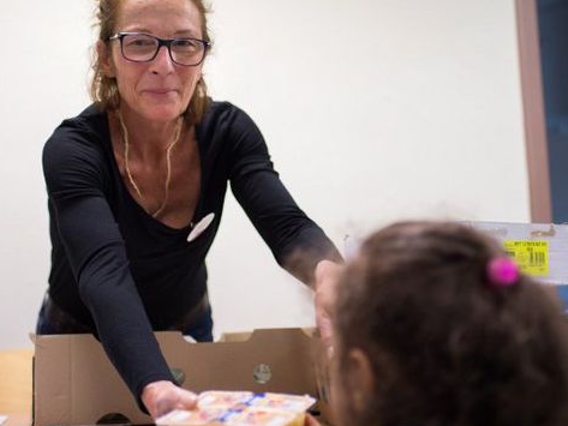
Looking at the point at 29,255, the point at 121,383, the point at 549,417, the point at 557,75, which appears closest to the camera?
the point at 549,417

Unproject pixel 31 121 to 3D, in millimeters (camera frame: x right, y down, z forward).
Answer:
(-787, -285, 2158)

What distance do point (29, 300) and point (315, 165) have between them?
100 cm

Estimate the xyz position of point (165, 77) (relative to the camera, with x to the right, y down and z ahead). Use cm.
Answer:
(-22, -25, 126)

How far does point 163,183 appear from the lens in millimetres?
1393

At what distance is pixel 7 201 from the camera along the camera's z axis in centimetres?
213

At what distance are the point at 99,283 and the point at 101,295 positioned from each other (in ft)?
0.08

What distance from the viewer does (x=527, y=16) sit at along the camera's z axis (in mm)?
2406

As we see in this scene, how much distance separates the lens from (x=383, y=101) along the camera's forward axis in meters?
2.34

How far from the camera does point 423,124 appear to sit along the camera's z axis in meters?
2.36

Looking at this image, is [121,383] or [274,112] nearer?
[121,383]

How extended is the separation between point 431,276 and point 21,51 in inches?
75.8

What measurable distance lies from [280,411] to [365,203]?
5.07ft

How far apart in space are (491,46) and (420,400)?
2.06 meters

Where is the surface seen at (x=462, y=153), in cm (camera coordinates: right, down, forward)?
(62, -21, 237)

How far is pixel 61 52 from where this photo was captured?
219 centimetres

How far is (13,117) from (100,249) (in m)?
1.23

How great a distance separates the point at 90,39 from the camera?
222 cm

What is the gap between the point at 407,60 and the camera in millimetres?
2368

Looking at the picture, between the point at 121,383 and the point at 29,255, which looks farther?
the point at 29,255

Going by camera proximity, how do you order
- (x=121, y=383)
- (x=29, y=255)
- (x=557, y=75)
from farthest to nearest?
(x=557, y=75)
(x=29, y=255)
(x=121, y=383)

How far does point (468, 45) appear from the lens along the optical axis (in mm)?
2396
